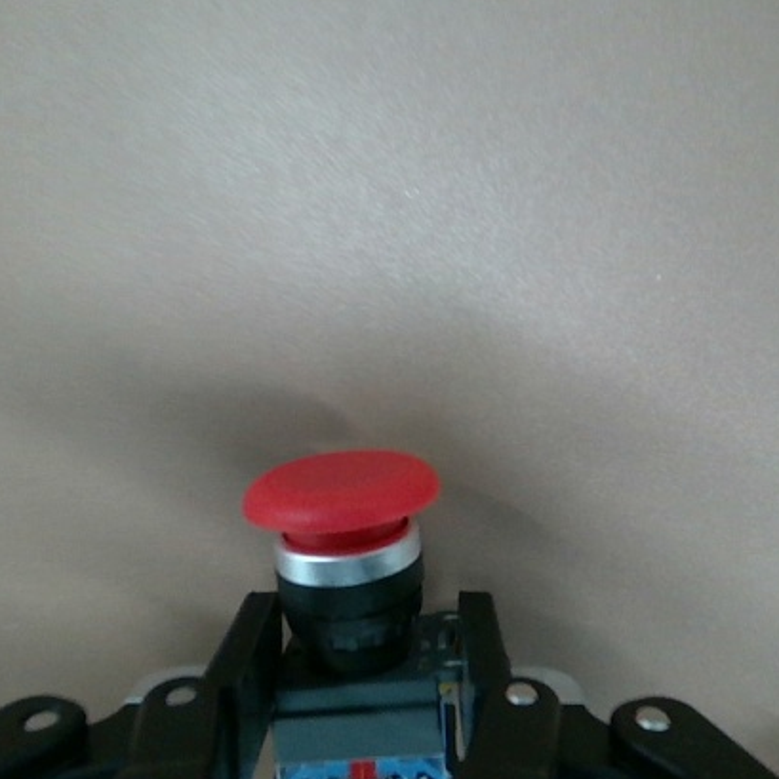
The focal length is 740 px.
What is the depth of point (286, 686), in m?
0.14
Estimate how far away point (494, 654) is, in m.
0.13
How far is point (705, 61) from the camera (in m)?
0.17
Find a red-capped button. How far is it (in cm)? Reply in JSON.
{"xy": [345, 501], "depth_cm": 14.5}
